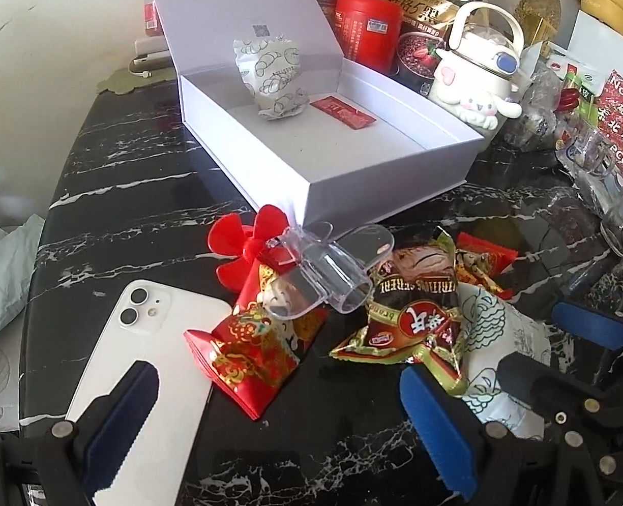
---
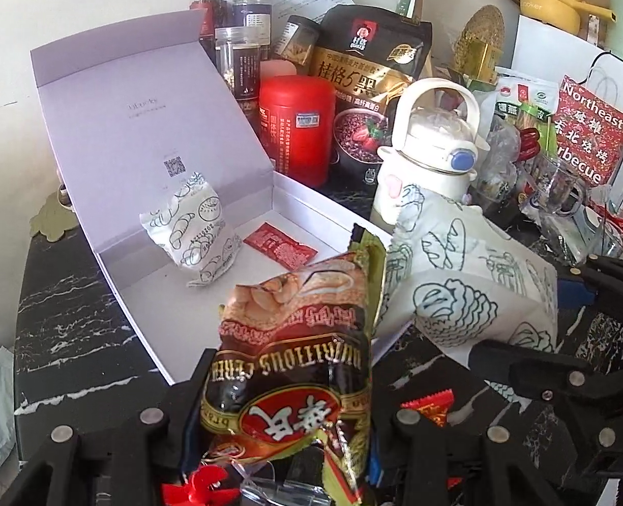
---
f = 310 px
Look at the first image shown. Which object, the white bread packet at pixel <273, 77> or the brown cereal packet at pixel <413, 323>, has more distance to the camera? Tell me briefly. The white bread packet is further.
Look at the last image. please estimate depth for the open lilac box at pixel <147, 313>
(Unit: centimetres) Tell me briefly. 26.1 cm or so.
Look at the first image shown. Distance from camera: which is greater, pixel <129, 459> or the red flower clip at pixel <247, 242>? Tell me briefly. My answer is the red flower clip at pixel <247, 242>.
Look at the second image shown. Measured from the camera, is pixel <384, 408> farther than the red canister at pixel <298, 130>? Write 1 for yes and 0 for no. 0
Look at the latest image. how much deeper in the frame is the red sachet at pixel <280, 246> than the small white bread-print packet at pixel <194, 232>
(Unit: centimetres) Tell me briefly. About 7.8 cm further away.
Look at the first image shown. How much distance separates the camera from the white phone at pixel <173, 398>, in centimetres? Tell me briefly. 13.0 cm, roughly.
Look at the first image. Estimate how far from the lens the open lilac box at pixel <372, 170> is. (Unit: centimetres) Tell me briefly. Roughly 18.8 cm from the viewpoint.
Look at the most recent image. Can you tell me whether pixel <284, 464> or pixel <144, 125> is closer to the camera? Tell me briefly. Pixel <284, 464> is nearer the lens.
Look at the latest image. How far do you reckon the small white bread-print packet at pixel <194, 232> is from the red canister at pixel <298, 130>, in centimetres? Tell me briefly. It comes to 19.5 cm.
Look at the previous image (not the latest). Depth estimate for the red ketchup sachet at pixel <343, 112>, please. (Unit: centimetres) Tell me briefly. About 34.2 cm from the camera.
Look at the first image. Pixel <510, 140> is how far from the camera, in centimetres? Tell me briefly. Depth: 42.2 cm.
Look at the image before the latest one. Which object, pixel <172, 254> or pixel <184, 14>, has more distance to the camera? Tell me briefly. It would be pixel <184, 14>.
